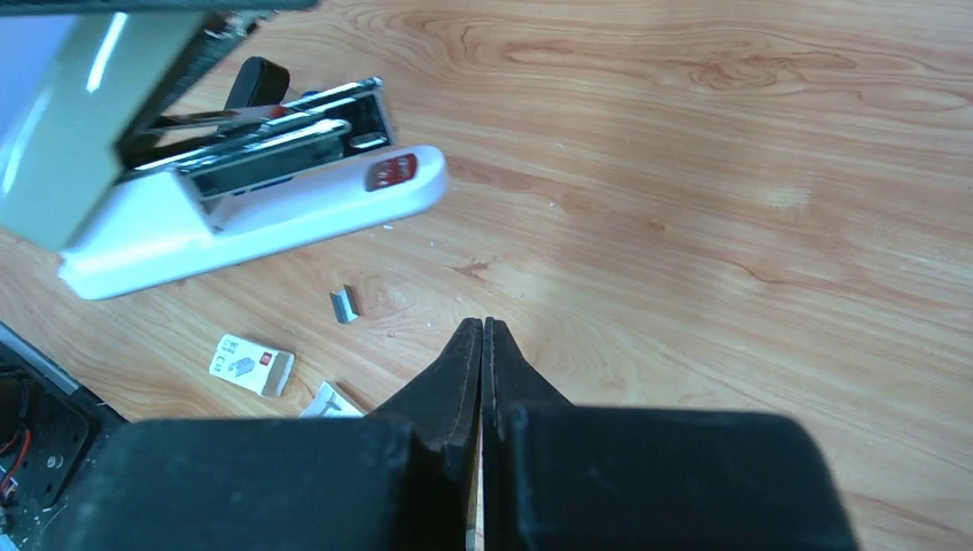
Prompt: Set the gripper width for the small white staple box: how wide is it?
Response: 30 mm

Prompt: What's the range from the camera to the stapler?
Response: 119 mm

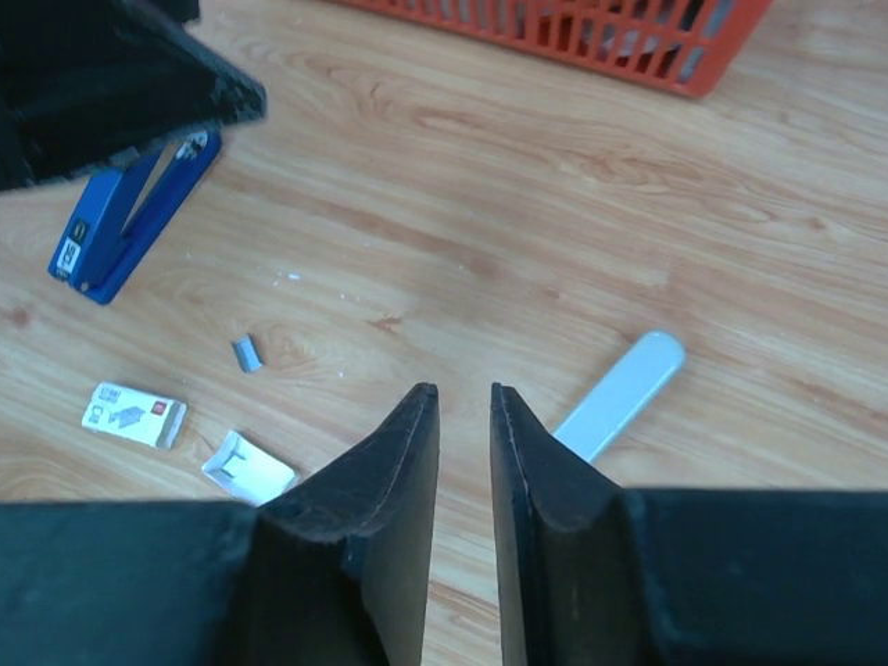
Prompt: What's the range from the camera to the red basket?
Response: 378 mm

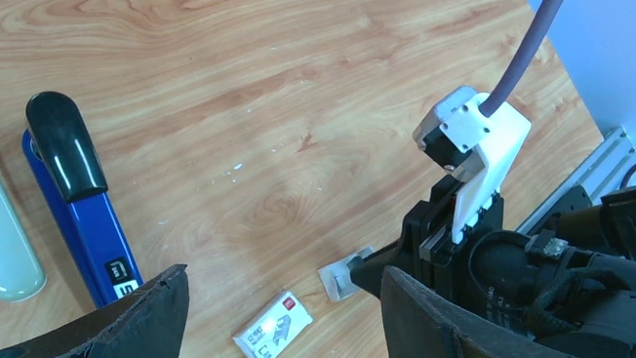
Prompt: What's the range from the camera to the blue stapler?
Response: 231 mm

